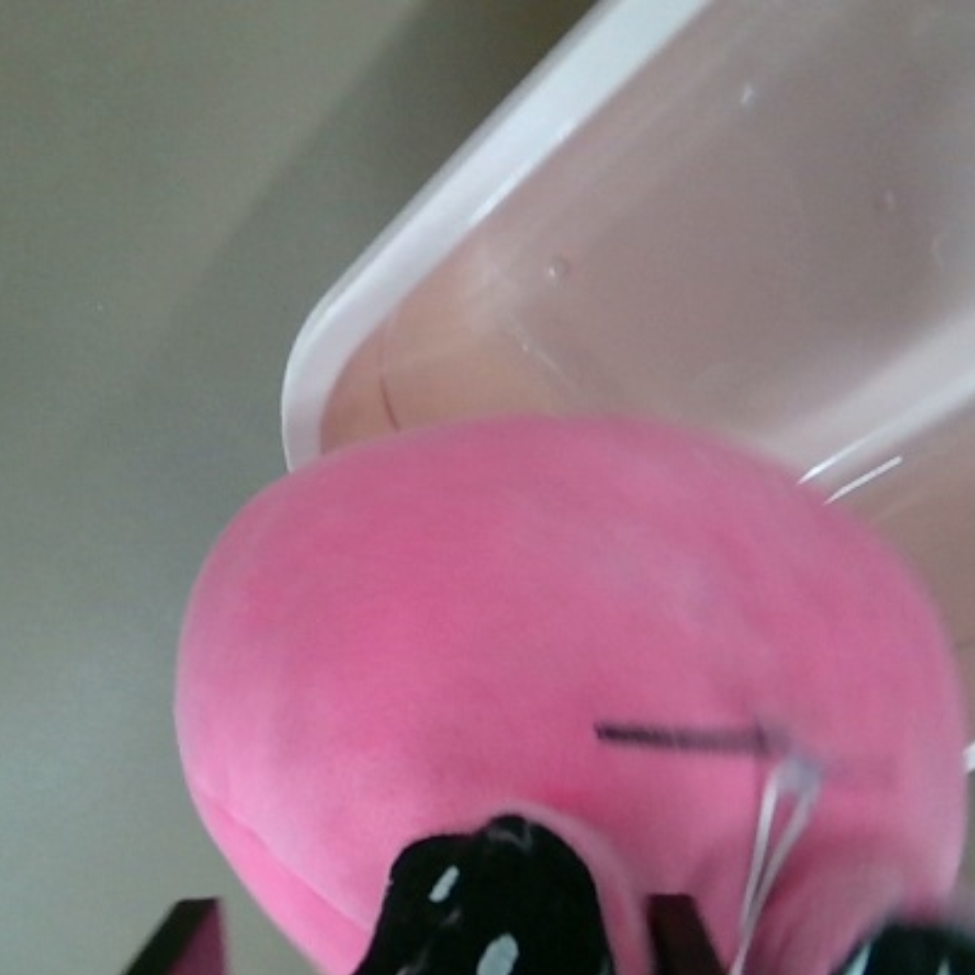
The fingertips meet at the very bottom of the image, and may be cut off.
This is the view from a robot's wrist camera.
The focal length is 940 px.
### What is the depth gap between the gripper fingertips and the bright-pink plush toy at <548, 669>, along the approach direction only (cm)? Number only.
1.5

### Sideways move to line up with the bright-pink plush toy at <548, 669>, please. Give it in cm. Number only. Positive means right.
+2.0

